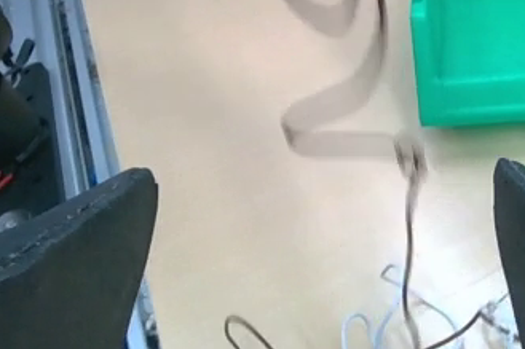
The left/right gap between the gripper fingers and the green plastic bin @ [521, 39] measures 0.132 m to the right.
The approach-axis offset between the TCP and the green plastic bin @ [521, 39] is 0.240 m.
